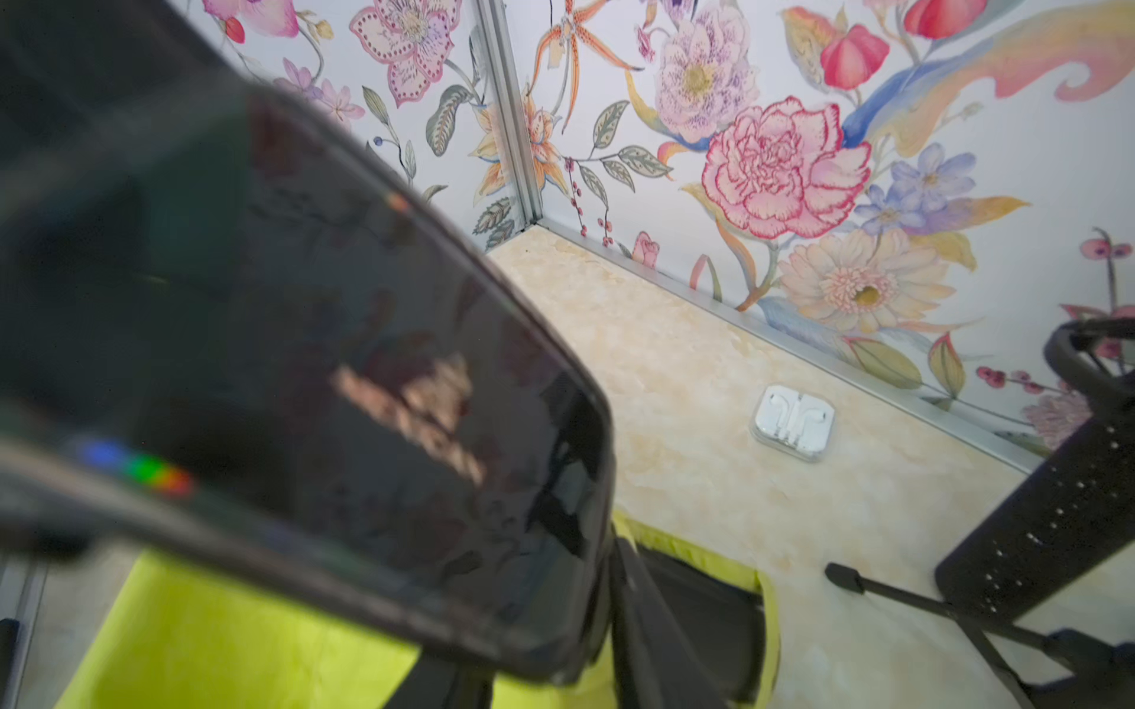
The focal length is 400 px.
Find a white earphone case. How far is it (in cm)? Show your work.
Location: (794, 423)
Edge pixels: (783, 450), (803, 393)
Size in pixels = sqrt((803 - 783)^2 + (450 - 393)^2) = 60 px
Actual size: about 5.8 cm
Depth = focal length * actual size / size in pixels = 400 * 5.8 / 60 = 38.7 cm
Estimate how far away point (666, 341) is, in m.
0.472
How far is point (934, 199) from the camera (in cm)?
30.6
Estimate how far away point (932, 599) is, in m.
0.244
